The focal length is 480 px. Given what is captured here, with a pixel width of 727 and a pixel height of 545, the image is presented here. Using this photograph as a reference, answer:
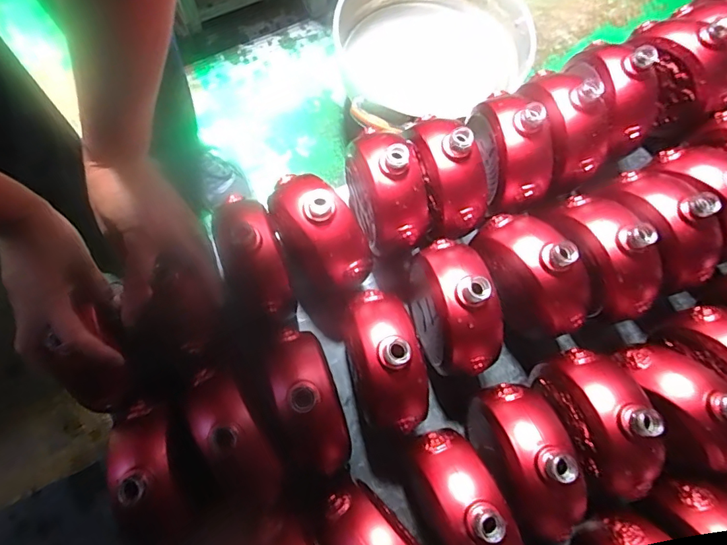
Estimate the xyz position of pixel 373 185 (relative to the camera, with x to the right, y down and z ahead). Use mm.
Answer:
(9, -89, 491)

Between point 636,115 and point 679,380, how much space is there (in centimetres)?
28.5

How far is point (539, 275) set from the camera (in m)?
0.473

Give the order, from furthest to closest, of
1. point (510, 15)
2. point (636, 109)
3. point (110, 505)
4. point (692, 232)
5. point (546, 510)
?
point (510, 15), point (110, 505), point (636, 109), point (692, 232), point (546, 510)

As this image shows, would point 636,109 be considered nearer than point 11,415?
Yes

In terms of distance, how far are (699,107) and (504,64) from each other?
0.371 m

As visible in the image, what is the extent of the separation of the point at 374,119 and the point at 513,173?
28.5 centimetres

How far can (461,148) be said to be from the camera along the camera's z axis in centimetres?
48.5

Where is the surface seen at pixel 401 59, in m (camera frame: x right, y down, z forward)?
(0.078, -0.452, 1.016)

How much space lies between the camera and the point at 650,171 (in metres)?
0.548

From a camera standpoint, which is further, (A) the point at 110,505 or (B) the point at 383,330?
(A) the point at 110,505

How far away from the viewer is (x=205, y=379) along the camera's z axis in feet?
1.443

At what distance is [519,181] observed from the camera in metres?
0.528

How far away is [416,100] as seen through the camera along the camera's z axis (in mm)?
1016

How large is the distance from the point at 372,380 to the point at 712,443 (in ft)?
1.005

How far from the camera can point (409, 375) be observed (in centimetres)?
43.0

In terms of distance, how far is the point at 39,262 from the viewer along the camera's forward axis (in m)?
0.374

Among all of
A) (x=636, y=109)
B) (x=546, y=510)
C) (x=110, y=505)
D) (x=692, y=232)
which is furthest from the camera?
(x=110, y=505)

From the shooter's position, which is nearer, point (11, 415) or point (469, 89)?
point (11, 415)

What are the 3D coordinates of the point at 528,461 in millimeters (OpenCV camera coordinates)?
(143, 165, 427)

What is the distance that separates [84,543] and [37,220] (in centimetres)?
56.9

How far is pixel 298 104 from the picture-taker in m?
0.958

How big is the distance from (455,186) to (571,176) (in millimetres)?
137
